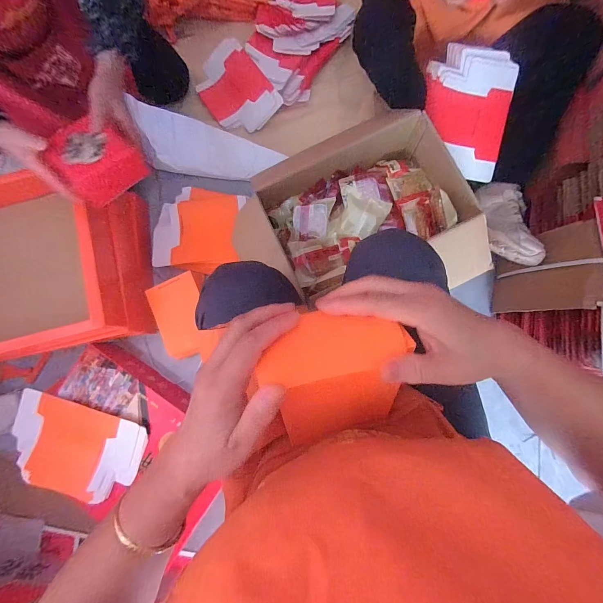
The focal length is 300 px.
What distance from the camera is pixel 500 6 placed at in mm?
632

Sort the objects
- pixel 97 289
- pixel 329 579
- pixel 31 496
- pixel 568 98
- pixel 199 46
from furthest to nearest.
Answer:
pixel 199 46, pixel 31 496, pixel 568 98, pixel 97 289, pixel 329 579

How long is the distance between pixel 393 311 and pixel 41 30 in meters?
0.875

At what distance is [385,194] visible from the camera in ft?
2.263

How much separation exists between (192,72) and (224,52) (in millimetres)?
104

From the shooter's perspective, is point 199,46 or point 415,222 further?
point 199,46

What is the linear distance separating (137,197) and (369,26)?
67.9cm

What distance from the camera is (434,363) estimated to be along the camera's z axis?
0.224 meters

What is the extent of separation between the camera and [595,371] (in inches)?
20.73

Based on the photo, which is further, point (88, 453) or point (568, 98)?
point (88, 453)

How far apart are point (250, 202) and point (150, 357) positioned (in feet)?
1.635

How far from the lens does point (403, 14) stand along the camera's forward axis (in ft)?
2.055

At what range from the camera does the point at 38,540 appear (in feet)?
2.397

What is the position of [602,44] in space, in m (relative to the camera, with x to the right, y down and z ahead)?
(0.593, -0.505, 0.583)

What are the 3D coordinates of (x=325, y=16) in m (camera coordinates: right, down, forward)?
(0.064, -0.766, 0.797)

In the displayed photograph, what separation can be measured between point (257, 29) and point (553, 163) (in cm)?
82.0

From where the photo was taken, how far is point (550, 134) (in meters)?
0.708

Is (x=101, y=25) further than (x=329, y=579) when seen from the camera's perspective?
Yes

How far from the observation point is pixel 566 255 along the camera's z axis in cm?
59.7

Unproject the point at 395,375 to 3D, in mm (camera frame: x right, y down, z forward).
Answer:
(67, 53, 212)

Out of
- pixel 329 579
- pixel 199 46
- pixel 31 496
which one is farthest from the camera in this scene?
pixel 199 46

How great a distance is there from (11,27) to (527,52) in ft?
3.571

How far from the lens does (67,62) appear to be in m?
0.641
